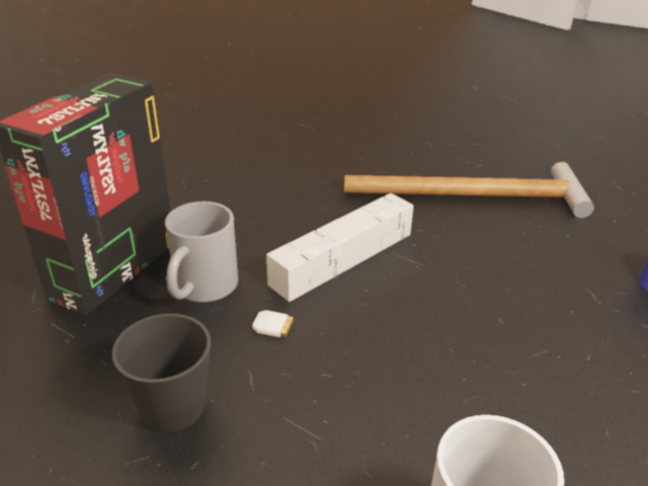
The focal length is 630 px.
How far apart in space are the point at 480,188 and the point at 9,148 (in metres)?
0.596

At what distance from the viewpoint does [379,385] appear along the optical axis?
0.614m

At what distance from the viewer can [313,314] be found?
0.696 meters

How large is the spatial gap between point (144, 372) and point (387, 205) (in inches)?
14.42

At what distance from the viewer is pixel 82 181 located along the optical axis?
0.627 metres

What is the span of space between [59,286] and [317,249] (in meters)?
0.283

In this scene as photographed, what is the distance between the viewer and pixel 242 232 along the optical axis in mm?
824

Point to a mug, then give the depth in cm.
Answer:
(201,254), 67.3 cm

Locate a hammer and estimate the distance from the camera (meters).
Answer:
(480, 186), 0.892 meters

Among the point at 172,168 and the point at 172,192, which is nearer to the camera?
the point at 172,192

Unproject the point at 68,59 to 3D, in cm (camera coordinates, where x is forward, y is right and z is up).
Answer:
(134.6, -54.4, 39.1)

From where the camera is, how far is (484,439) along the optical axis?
45.8 centimetres

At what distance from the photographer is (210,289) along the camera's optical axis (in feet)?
2.302

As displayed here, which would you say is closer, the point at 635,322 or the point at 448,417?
the point at 448,417

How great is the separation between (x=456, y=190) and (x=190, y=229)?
381mm

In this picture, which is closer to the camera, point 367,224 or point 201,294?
point 201,294

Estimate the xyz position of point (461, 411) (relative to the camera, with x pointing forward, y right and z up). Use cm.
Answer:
(59.0, 12.7, -15.7)

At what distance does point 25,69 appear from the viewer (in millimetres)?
1293

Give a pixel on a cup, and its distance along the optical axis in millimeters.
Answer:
(162,358), 592 millimeters

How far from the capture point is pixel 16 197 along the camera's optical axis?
630mm
